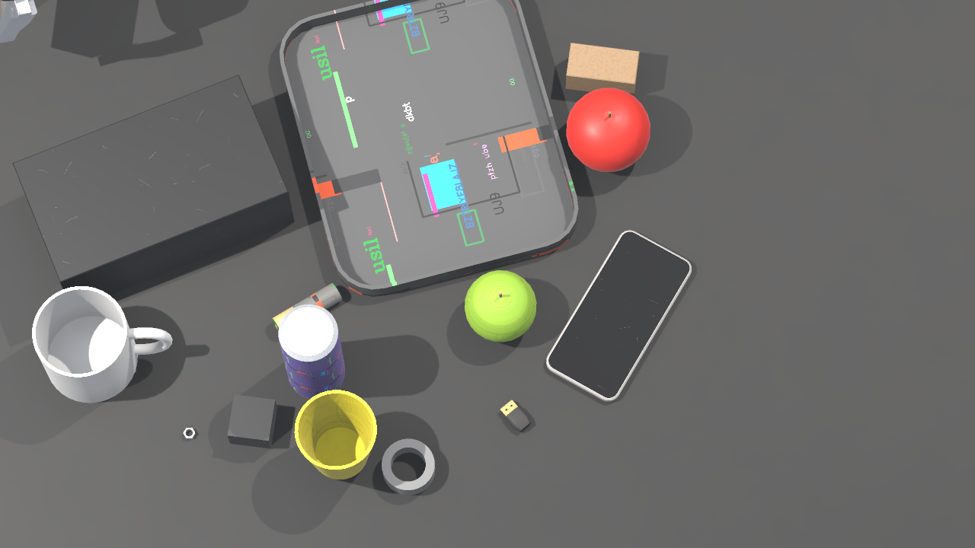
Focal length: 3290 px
Prompt: Between the cup at 336,433 and the tray at 427,140, how far is it, in m? Format: JSON
Response: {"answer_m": 0.30}

Prompt: Tell me the distance from the camera to the cup at 336,433. Give it in m. Format: JSON
Response: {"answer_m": 3.01}

Prompt: Looking at this photo, what's the depth of the surface at 425,1, in m? Format: JSON
Response: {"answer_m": 3.14}

Prompt: the depth at the surface at 298,78, in m? Format: JSON
Response: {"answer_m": 3.12}

Prompt: What's the depth of the tray at 427,140 in this frame, in m? Format: JSON
Response: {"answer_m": 3.10}

Prompt: Let me know the depth of the mug at 90,344. Give it in m. Format: JSON
Response: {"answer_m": 3.04}

